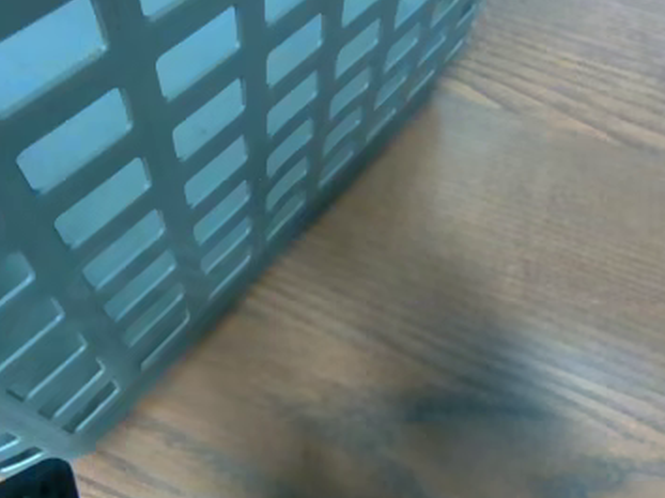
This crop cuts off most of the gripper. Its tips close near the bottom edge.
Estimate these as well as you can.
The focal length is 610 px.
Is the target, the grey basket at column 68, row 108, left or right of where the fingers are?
Left
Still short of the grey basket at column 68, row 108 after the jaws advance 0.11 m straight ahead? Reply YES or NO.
NO
